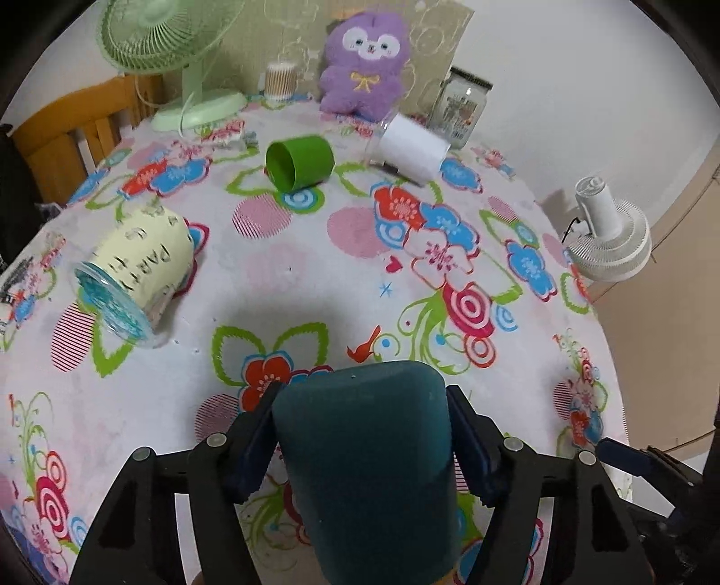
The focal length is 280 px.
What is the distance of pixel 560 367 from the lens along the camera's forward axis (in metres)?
0.211

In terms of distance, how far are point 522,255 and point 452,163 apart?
0.184 m

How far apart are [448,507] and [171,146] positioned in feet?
1.451

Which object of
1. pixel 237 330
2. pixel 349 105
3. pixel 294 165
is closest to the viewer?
pixel 237 330

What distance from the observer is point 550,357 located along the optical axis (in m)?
0.213

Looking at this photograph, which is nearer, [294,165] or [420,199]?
[294,165]

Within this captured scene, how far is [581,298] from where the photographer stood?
0.910 feet

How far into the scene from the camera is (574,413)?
0.621ft

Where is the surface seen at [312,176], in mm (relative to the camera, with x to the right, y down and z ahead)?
(-45, -125, 228)

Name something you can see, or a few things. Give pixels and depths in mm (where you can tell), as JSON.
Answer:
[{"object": "glass jar", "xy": [461, 106]}, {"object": "cream cup", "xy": [135, 270], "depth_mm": 108}, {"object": "cloth", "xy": [315, 279], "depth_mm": 197}]

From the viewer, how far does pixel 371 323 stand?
0.189 metres

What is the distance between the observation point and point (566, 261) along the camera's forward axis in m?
0.310

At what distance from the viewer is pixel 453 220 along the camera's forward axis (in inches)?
10.76

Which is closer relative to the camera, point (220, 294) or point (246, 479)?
point (246, 479)

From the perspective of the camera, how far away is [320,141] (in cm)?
21.7

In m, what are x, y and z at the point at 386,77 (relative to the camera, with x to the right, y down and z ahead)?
(0.039, -0.371, 0.315)

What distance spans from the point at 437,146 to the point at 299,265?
19.7 cm

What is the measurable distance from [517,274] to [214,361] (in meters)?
0.284
